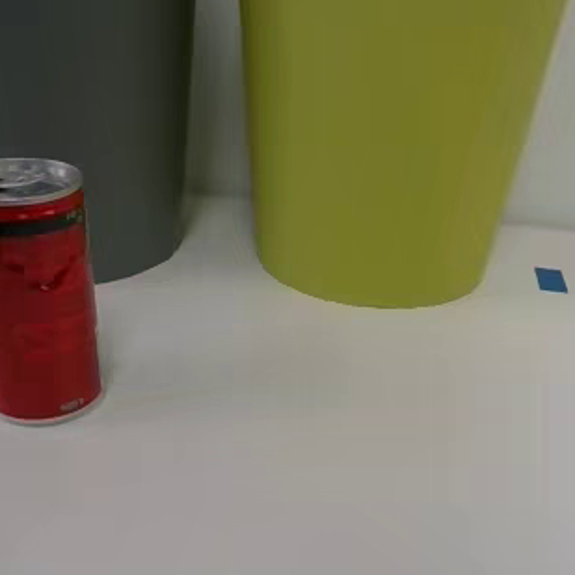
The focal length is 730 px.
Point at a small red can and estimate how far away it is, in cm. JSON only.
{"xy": [26, 291], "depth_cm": 28.6}
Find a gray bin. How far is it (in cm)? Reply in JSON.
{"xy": [34, 28], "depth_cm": 35.1}
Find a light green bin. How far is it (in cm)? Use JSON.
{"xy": [399, 67], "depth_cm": 36.1}
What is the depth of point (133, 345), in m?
0.390
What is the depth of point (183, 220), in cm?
54.6
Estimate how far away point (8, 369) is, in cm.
30.4
